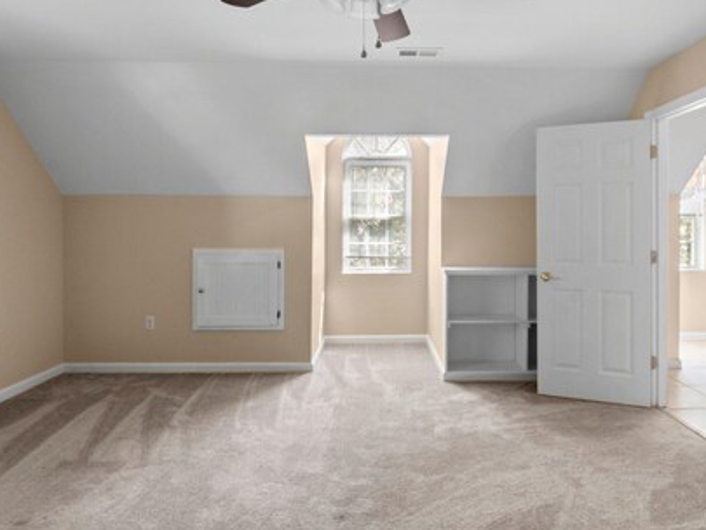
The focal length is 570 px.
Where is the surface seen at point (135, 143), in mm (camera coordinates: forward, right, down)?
(4614, -1729, -979)

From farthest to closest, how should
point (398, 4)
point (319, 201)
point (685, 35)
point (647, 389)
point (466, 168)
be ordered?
point (319, 201) > point (466, 168) > point (647, 389) > point (685, 35) > point (398, 4)

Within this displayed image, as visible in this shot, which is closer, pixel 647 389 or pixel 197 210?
pixel 647 389

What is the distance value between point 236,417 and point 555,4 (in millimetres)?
3199

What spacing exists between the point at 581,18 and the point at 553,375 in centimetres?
258

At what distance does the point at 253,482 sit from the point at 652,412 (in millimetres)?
2717

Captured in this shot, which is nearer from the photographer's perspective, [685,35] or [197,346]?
[685,35]

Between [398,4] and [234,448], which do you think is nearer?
[398,4]

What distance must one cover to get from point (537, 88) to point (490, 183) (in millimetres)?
950

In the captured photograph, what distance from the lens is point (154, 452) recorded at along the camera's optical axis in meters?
3.39

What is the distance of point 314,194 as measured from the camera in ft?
16.8

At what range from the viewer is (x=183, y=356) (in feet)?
16.8

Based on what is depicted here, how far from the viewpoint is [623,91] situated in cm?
407

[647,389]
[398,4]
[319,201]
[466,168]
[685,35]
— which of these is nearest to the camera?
[398,4]

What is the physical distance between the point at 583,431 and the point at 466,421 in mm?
734

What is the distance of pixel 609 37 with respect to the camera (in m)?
3.26

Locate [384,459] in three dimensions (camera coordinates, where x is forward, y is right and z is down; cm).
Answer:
(321, 18, 107)

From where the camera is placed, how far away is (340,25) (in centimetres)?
316

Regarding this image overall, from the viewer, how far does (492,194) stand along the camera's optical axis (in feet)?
15.9

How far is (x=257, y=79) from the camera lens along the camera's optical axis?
4.11 metres

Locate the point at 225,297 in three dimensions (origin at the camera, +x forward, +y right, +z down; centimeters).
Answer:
(506, -109, 27)

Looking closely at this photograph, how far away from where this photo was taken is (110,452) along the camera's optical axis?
134 inches

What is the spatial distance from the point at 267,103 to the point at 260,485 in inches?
105
